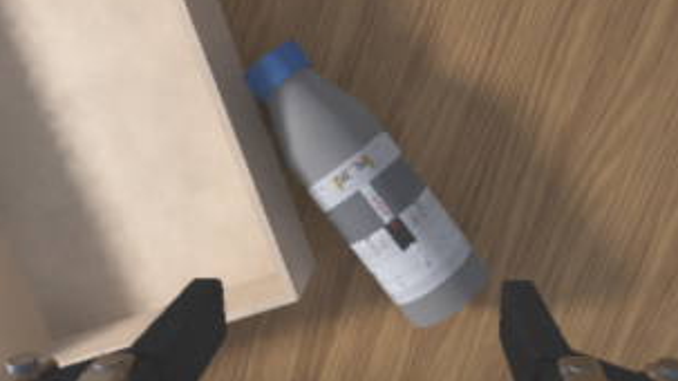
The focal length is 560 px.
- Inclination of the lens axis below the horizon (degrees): 77°
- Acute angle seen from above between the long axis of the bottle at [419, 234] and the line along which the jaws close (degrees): 53°
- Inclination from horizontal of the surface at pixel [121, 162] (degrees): 0°
